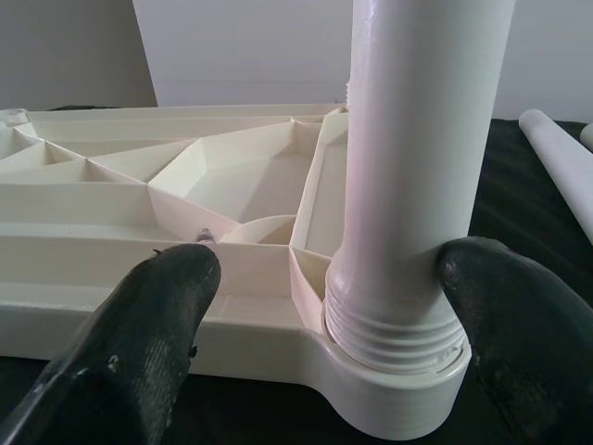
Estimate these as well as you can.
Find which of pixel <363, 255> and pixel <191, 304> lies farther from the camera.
Pixel <363, 255>.
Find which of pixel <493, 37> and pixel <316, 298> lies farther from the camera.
Pixel <316, 298>.
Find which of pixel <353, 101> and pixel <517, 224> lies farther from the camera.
Pixel <517, 224>.
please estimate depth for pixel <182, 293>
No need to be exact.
~77 millimetres.
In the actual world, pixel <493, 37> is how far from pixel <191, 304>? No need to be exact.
~86 millimetres.
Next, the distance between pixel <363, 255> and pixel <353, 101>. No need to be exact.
~40 millimetres.
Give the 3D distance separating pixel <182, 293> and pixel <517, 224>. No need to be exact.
~273 millimetres.
